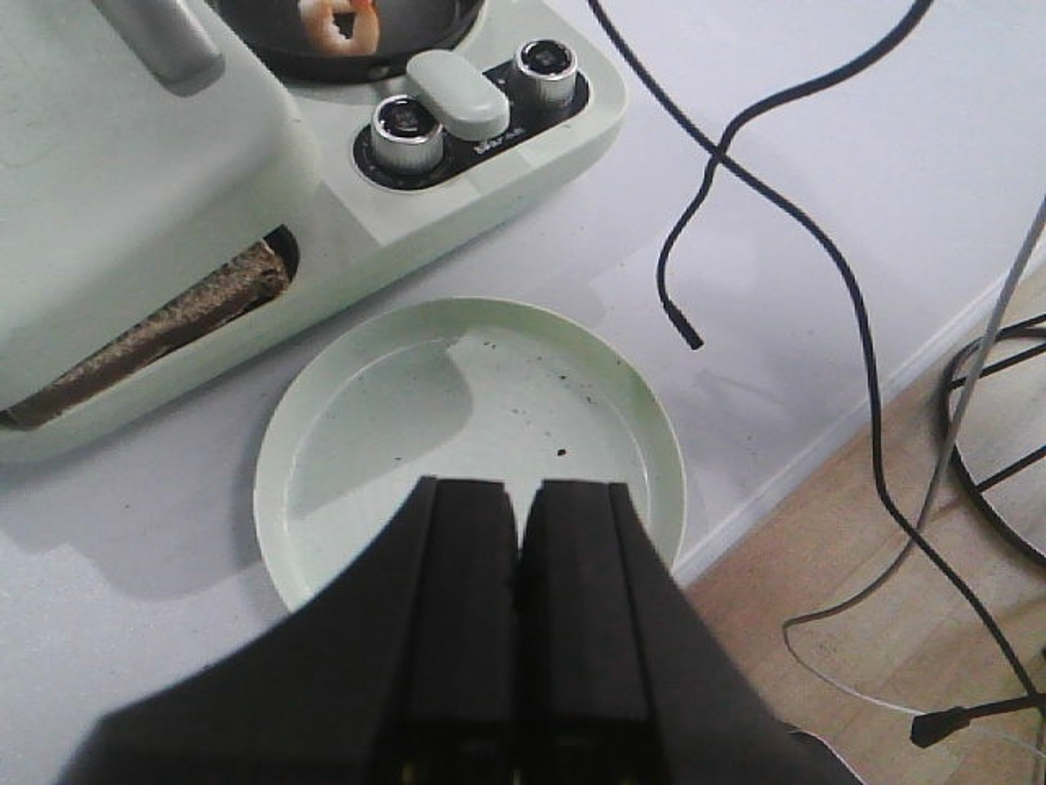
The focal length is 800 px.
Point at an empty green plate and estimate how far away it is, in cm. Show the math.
Location: (474, 450)
Endpoints: (258, 467), (665, 416)
Span in the image = √((665 - 258)² + (467 - 416)²) = 410 px
True span ≈ 18.2 cm
Depth = focal length · true span / span in the image = 800 · 18.2 / 410 = 35.5 cm
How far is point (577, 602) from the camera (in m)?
0.085
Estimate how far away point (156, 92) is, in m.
0.291
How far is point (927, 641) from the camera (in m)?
1.112
